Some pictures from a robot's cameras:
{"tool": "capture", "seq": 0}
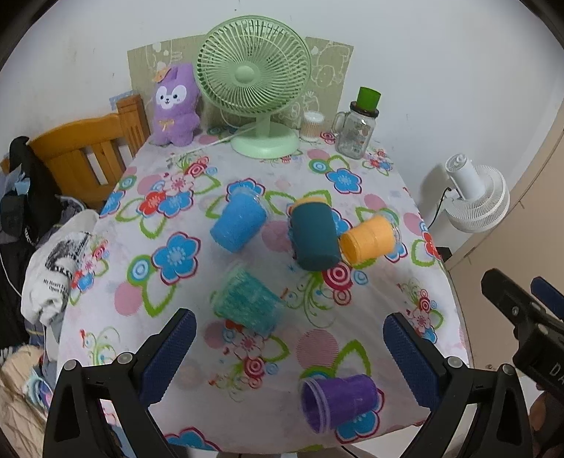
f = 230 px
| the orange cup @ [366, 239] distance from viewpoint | 32 cm. |
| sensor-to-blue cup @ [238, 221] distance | 32 cm. |
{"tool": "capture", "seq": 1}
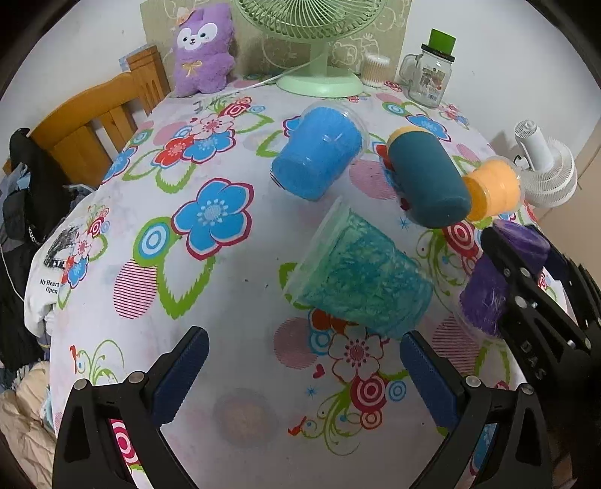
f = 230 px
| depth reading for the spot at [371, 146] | 26 cm. |
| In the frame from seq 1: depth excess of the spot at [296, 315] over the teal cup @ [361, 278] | 5 cm. |
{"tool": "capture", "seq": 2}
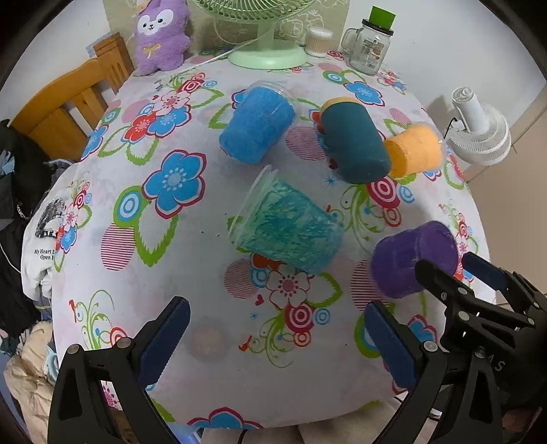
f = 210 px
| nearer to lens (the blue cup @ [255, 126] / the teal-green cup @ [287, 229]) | The teal-green cup. |
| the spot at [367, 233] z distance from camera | 22 cm. |
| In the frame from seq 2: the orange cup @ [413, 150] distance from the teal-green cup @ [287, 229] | 20 cm. |
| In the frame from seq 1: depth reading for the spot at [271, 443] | 12 cm. |
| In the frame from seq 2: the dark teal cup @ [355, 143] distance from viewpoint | 20 cm. |
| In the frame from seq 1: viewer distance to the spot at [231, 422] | 13 cm. |
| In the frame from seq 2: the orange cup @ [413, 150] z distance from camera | 20 cm. |
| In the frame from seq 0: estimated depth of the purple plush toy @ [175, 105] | 45 cm. |
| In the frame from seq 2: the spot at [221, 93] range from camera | 28 cm. |
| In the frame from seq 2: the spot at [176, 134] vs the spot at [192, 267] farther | The spot at [176, 134]. |
